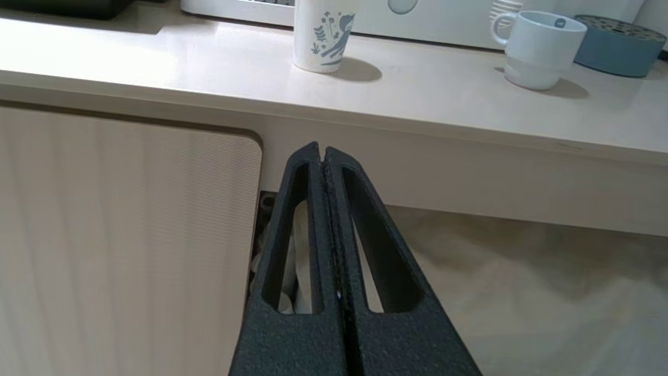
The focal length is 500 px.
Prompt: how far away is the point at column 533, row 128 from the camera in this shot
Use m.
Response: 0.518 meters

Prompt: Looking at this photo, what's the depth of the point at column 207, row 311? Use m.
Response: 0.604 meters

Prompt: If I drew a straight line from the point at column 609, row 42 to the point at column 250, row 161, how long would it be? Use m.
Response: 0.529 meters

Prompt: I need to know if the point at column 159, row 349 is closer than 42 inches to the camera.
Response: yes

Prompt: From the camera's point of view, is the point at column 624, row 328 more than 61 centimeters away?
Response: yes

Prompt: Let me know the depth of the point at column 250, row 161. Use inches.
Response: 19.1 inches

